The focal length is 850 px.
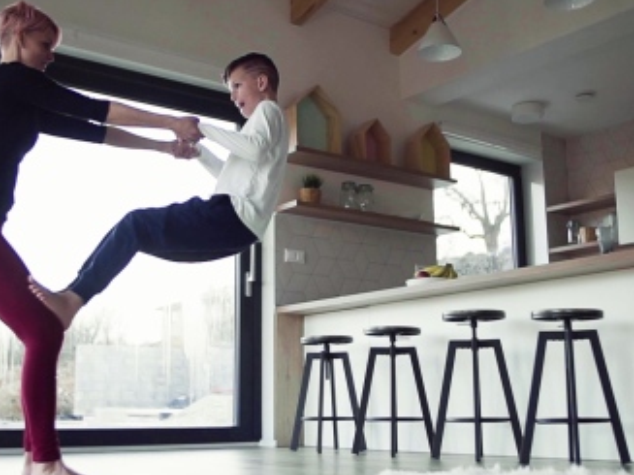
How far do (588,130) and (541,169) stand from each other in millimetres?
575

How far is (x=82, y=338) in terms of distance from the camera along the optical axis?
15.8 feet

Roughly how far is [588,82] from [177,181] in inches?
127

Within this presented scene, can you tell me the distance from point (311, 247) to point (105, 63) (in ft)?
5.81

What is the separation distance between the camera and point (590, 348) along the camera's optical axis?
3832 mm

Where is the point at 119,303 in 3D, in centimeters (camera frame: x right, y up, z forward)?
(-117, -39, 499)

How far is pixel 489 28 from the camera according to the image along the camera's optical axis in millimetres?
5925

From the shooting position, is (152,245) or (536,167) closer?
(152,245)

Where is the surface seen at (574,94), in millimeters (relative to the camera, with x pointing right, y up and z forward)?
(2018, 1121, 6757)

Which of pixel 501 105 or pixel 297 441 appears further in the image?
pixel 501 105

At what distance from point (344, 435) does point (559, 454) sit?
156 cm

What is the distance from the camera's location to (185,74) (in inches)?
208

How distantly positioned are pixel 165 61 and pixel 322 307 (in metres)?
1.77

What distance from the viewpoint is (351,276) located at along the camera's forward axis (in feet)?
19.4

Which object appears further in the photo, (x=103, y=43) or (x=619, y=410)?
(x=103, y=43)

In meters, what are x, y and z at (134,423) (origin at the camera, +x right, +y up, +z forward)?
(-1.06, -1.08, 4.88)

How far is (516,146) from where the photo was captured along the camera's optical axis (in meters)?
7.36

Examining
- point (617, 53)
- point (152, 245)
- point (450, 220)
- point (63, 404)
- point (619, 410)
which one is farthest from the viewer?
point (450, 220)

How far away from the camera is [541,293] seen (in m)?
4.11

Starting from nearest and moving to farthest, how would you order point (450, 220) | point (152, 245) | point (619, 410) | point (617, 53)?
point (152, 245)
point (619, 410)
point (617, 53)
point (450, 220)

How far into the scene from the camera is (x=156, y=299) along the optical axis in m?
5.15

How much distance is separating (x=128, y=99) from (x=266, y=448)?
227cm

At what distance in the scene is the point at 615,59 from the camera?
19.9 ft
